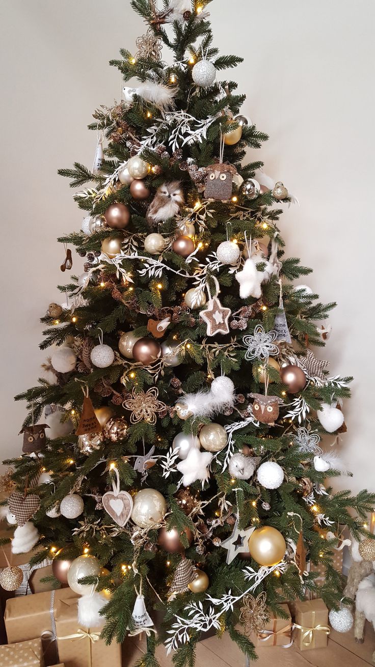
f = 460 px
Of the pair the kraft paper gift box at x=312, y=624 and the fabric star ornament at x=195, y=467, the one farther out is the kraft paper gift box.
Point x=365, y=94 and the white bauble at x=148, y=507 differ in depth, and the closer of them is the white bauble at x=148, y=507.
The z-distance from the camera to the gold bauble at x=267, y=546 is one hundred fourteen centimetres.
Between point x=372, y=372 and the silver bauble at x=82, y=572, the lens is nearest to the silver bauble at x=82, y=572.
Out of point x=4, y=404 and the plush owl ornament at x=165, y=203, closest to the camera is the plush owl ornament at x=165, y=203.
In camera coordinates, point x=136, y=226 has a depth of one hundred twenty-six centimetres.
